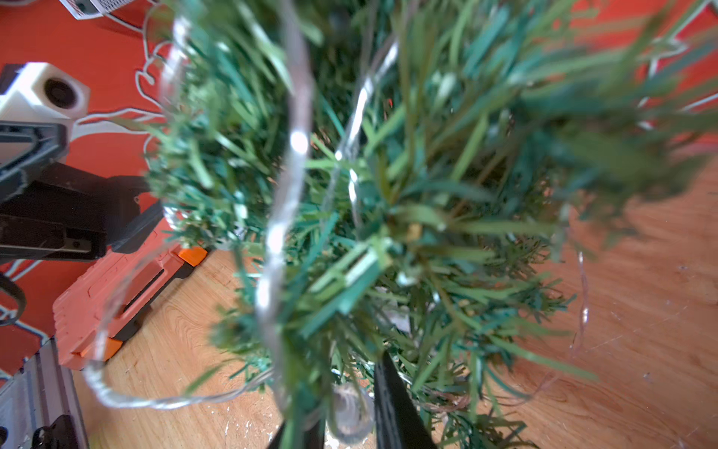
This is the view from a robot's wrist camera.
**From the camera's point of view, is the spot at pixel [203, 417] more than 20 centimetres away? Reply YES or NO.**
YES

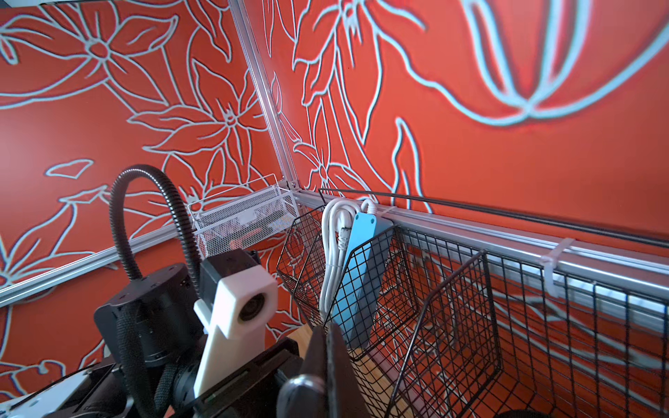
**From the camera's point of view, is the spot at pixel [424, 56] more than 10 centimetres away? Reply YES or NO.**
YES

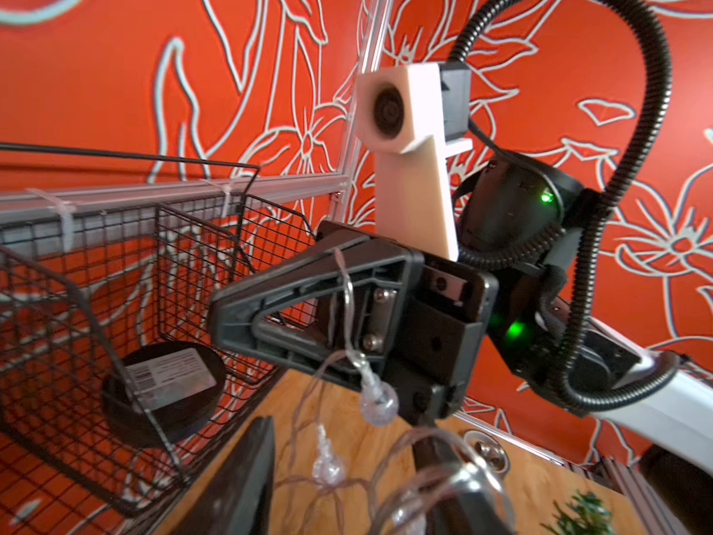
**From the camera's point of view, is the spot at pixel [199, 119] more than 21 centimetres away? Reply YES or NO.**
YES

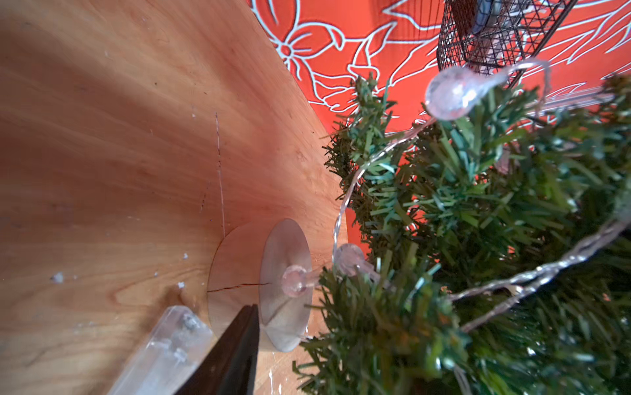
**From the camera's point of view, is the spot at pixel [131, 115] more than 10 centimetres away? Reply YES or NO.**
YES

